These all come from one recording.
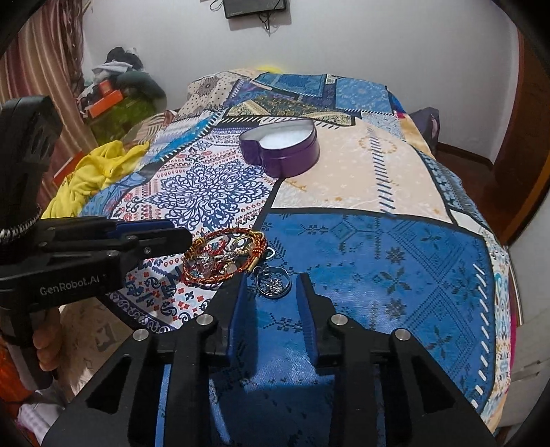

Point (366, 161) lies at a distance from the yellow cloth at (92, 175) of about 725 mm.
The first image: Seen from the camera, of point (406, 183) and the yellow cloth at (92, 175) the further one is the yellow cloth at (92, 175).
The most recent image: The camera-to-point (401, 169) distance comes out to 195 mm.
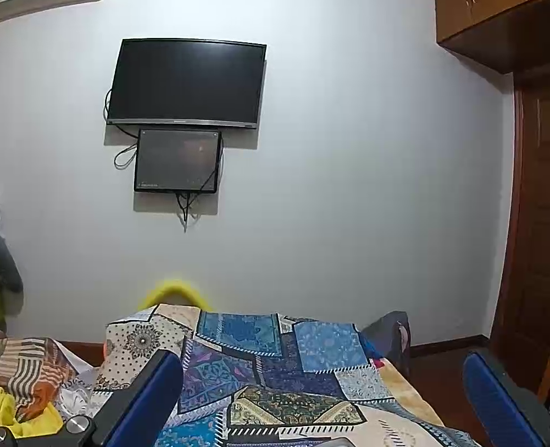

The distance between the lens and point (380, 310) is 1840 mm.
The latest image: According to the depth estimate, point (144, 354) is 724 mm from the camera.
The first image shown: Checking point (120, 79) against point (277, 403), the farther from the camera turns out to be point (120, 79).
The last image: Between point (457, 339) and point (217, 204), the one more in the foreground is point (217, 204).
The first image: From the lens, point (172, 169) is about 257 mm away.
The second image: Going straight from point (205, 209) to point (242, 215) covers 179 mm.
